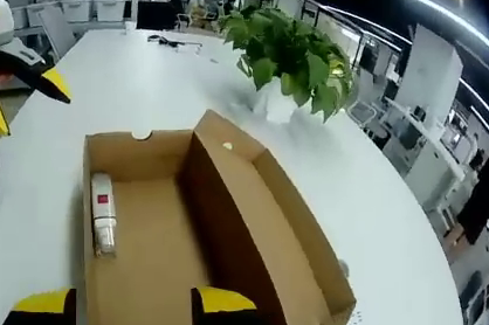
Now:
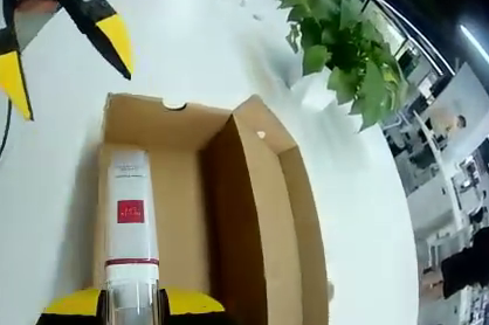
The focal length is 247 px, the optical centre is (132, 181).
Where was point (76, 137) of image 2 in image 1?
[64, 185]
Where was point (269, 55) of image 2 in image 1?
[230, 90]
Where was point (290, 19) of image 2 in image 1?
[236, 46]
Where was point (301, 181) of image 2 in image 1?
[280, 179]
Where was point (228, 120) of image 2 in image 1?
[192, 138]
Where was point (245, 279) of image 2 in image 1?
[244, 268]
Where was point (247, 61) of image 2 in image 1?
[210, 99]
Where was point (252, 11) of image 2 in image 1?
[208, 56]
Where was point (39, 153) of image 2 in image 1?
[32, 202]
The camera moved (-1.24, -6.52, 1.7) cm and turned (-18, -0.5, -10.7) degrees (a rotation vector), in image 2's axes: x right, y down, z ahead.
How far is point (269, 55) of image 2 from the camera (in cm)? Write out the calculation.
In image 1: (230, 90)
Lens distortion: too large to triangulate
Estimated depth: about 56.5 cm
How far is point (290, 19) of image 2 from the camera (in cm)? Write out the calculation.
In image 1: (236, 46)
Lens distortion: too large to triangulate
Estimated depth: about 35.9 cm
